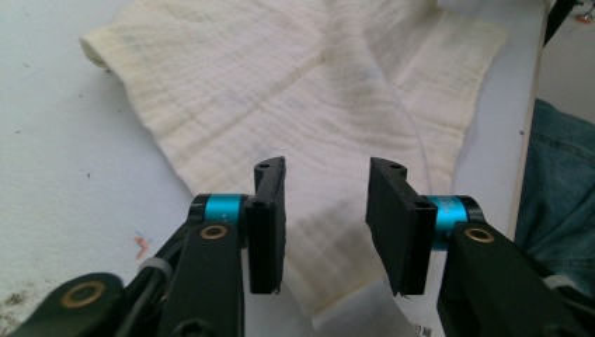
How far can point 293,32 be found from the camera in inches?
9.56

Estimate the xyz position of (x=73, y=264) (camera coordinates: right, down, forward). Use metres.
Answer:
(-0.099, 0.042, 0.133)

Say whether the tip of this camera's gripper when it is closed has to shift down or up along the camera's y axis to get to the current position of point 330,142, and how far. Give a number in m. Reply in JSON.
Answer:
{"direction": "up", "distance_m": 0.023}

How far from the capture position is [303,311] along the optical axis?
126 millimetres

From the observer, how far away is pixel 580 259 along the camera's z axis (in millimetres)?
233

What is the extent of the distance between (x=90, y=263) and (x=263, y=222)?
0.350 ft

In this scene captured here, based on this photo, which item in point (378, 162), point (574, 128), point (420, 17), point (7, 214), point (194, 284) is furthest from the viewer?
point (574, 128)

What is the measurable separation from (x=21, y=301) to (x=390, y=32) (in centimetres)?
26.8

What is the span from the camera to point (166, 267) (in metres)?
0.064

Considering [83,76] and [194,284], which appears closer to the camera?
[194,284]

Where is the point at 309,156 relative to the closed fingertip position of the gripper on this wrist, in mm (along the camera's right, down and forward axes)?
(-3, -14, 58)

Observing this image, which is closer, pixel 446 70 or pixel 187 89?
pixel 187 89

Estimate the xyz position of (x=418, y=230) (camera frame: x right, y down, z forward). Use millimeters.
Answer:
(29, 15, 72)

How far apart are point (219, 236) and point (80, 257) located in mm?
107

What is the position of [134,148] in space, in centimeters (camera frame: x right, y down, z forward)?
(-9.2, -1.2, 17.1)

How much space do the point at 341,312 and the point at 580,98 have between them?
4.604 ft

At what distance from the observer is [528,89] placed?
0.216 metres

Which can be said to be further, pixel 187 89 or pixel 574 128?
pixel 574 128

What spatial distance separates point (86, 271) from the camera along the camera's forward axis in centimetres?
13.1

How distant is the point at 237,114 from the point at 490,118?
0.532 feet

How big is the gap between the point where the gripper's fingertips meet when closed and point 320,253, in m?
0.041

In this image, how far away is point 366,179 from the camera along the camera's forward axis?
0.165m

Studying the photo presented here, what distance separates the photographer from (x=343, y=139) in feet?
0.589

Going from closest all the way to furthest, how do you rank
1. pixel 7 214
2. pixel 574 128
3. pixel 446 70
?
pixel 7 214
pixel 446 70
pixel 574 128

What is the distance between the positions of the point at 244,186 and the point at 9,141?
0.138m

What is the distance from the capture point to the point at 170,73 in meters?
0.205

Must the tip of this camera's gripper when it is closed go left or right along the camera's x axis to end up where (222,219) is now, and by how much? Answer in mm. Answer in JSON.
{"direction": "left", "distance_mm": 29}
